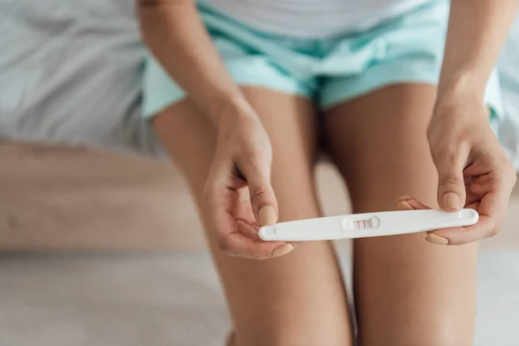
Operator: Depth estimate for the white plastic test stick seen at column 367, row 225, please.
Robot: 57.7 centimetres
